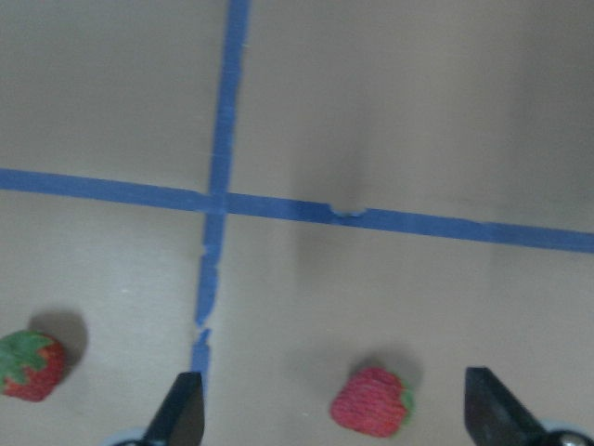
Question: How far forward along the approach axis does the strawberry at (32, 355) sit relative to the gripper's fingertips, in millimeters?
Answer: 30 mm

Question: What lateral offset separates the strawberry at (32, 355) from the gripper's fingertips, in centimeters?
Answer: left 13.2 cm

